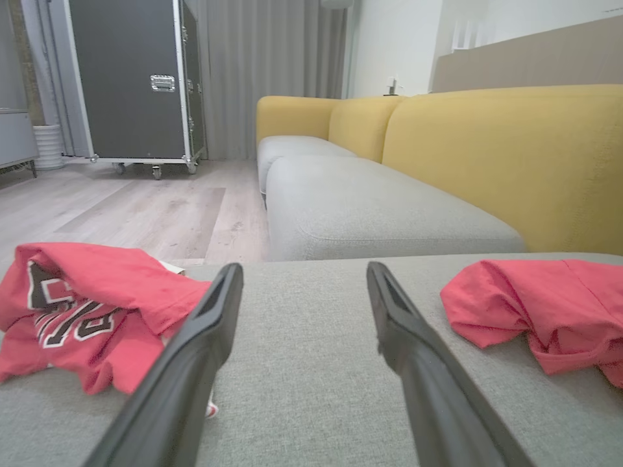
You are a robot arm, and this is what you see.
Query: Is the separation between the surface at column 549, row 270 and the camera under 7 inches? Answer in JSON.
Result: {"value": false}
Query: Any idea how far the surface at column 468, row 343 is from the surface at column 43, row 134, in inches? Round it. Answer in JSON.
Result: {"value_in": 126}
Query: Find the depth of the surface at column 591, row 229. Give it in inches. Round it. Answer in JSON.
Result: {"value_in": 27}
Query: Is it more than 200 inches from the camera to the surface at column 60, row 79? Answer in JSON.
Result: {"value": false}
